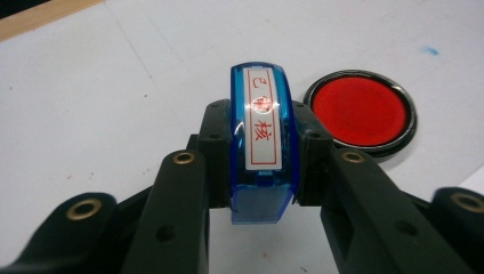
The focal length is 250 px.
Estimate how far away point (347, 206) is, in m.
0.067
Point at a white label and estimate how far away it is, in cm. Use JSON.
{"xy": [260, 103], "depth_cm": 9.4}
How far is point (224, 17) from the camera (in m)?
0.243
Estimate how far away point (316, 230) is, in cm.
13.5
